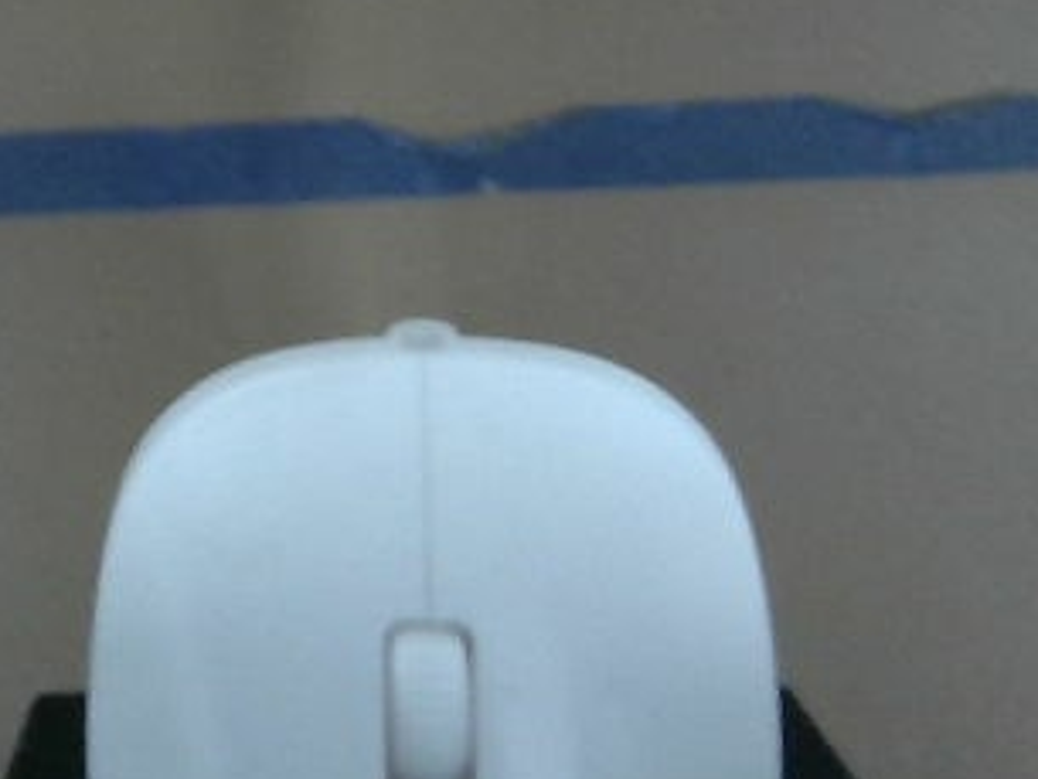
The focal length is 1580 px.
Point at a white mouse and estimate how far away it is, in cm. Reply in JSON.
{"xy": [433, 675], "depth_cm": 12.7}
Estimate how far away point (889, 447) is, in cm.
19.6
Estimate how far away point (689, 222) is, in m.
0.190
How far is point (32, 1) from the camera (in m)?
0.185
